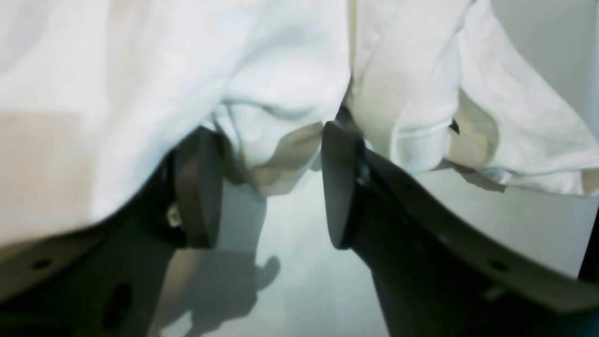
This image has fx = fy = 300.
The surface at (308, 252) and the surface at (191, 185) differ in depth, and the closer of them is the surface at (191, 185).
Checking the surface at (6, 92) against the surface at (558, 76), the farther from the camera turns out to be the surface at (558, 76).
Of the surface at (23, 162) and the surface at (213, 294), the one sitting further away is the surface at (213, 294).
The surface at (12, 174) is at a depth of 81 mm.
